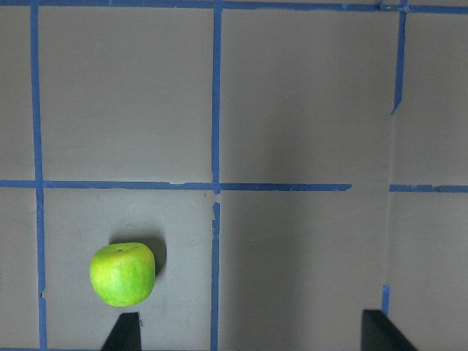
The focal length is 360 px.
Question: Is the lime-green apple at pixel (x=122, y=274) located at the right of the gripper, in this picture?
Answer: no

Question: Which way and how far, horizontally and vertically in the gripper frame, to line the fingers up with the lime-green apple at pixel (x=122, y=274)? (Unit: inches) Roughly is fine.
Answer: 5 inches to the left / 3 inches down

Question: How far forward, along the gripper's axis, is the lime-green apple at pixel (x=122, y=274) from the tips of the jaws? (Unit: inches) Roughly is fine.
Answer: 10 inches

